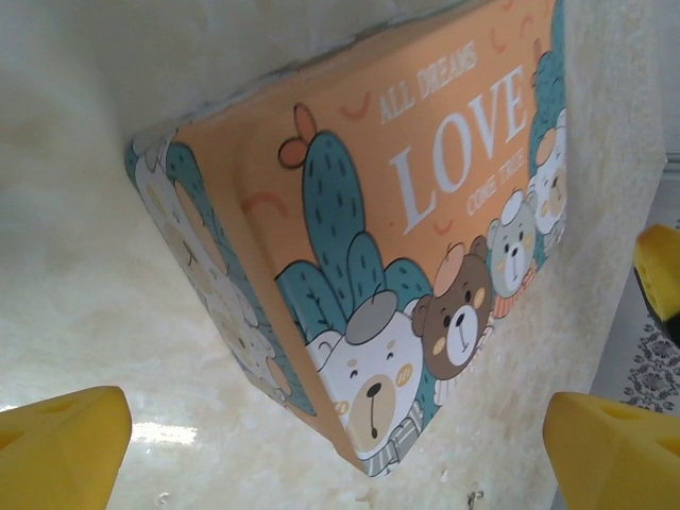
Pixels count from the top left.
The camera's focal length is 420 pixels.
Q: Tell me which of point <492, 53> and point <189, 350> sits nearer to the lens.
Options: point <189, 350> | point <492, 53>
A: point <492, 53>
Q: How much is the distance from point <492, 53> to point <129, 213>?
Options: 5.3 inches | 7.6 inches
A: 5.3 inches
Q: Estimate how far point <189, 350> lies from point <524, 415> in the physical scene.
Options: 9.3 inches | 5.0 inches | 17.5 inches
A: 17.5 inches
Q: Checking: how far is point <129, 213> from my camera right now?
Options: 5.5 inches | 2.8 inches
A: 5.5 inches
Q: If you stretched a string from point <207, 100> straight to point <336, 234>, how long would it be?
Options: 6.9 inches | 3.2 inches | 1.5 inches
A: 3.2 inches
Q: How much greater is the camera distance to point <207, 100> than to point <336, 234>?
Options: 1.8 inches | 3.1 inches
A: 1.8 inches
